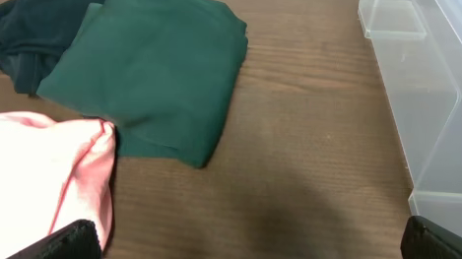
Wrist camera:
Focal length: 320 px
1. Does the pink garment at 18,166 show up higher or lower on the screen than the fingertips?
higher
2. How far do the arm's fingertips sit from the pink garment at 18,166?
176 mm
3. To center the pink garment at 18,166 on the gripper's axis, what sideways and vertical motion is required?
142 mm to the left; 42 mm down
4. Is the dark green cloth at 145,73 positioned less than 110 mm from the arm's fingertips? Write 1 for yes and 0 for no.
0
